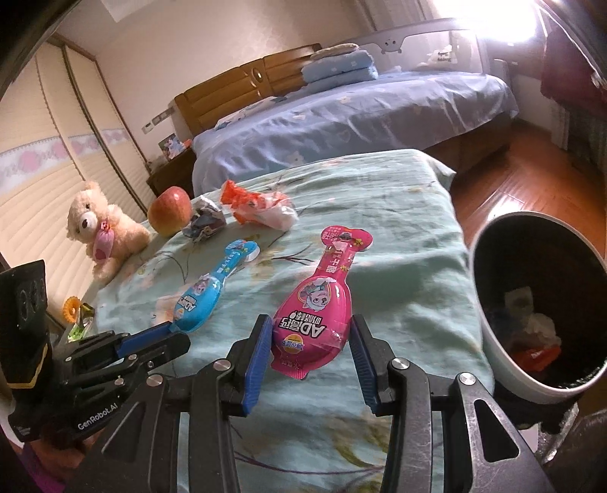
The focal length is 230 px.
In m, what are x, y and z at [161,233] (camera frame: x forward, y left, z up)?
(0.373, 0.274, 0.050)

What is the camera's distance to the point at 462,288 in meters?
0.14

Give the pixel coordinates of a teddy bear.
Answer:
[102, 231]

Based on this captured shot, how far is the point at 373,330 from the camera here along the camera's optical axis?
5.76 inches

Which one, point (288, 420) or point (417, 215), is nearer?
point (288, 420)

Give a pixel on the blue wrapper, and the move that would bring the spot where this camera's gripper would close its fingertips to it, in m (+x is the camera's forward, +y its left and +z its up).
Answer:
(209,292), offset (0.041, 0.078, 0.011)

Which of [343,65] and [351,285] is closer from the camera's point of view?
[351,285]

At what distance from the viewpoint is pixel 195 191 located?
1.927 ft

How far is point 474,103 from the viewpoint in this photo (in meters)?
0.65

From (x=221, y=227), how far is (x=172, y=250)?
0.11 metres

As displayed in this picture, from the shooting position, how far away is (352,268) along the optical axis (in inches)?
6.78

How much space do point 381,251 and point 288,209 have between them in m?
0.11

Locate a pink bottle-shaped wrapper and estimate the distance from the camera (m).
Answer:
(318, 306), 0.120 m

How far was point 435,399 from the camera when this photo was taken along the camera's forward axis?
0.06m

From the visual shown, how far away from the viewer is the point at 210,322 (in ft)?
0.66

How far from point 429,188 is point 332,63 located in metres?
1.59

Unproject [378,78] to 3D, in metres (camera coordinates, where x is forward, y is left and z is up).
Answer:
(1.247, -0.503, 1.304)

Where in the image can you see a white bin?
(492, 333)

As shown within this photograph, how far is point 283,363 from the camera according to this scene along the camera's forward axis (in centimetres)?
10.9

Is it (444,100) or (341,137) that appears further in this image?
(444,100)

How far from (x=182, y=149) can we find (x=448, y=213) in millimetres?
2320
